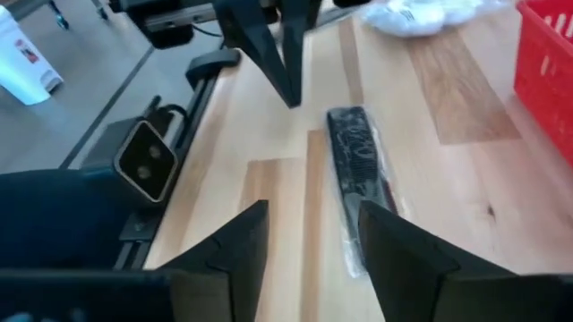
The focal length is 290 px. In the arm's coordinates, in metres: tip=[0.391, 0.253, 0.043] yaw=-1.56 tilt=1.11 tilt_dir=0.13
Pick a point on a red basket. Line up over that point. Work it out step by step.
Red basket: at (543, 68)
Where the gripper would land: (333, 269)
Gap right in the picture ≈ 0.129 m
Gap up in the picture ≈ 0.083 m
Picture right, in the arm's axes = (cos(yaw), sin(yaw)) = (cos(-1.56), sin(-1.56)) = (0.011, -1.000)
Picture up, in the arm's axes = (-sin(yaw), cos(yaw)) = (1.000, 0.011)
Move = gap right * picture right + gap up * picture up = 0.129 * (0.011, -1.000) + 0.083 * (1.000, 0.011) = (0.084, -0.128) m
Target = tip + move = (0.391, 0.253) + (0.084, -0.128) = (0.475, 0.125) m
Distance to move = sqrt(0.084^2 + (-0.128)^2) = 0.153 m
Already lined up (within 0.02 m)? 0.153 >= 0.02, so no
